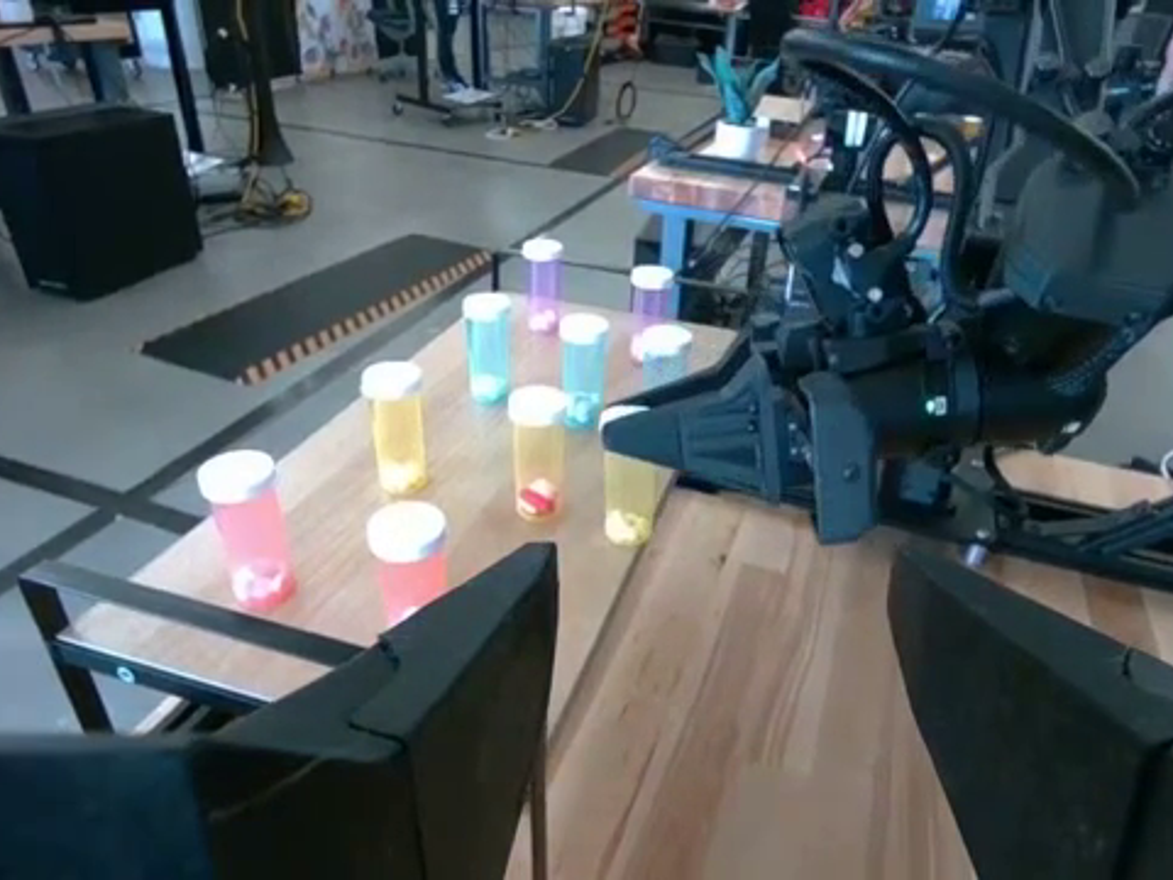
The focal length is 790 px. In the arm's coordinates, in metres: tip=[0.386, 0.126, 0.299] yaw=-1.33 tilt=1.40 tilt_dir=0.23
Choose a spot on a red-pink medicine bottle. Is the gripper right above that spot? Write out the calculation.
Red-pink medicine bottle: at (235, 477)
Going straight down, the gripper lands: below the picture
Offset right in the picture ≈ -0.167 m
Offset up in the picture ≈ 0.166 m
Picture right, in the arm's axes = (cos(yaw), sin(yaw)) = (cos(-1.33), sin(-1.33)) = (0.238, -0.971)
Picture up, in the arm's axes = (-sin(yaw), cos(yaw)) = (0.971, 0.238)
Move = offset right * picture right + offset up * picture up = -0.167 * (0.238, -0.971) + 0.166 * (0.971, 0.238) = (0.121, 0.202) m
New position = tip + move = (0.386, 0.126) + (0.121, 0.202) = (0.507, 0.328) m
Length of the move = sqrt(0.121^2 + 0.202^2) = 0.235 m
Lined up (within 0.02 m)? 0.235 >= 0.02, so no
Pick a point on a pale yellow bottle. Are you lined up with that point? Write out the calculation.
Pale yellow bottle: at (394, 377)
Going straight down, the gripper lands: below the picture
Offset right in the picture ≈ -0.135 m
Offset up in the picture ≈ 0.257 m
Picture right, in the arm's axes = (cos(yaw), sin(yaw)) = (cos(-1.33), sin(-1.33)) = (0.238, -0.971)
Picture up, in the arm's axes = (-sin(yaw), cos(yaw)) = (0.971, 0.238)
Move = offset right * picture right + offset up * picture up = -0.135 * (0.238, -0.971) + 0.257 * (0.971, 0.238) = (0.217, 0.192) m
New position = tip + move = (0.386, 0.126) + (0.217, 0.192) = (0.603, 0.318) m
Length of the move = sqrt(0.217^2 + 0.192^2) = 0.290 m
Lined up (within 0.02 m)? 0.290 >= 0.02, so no
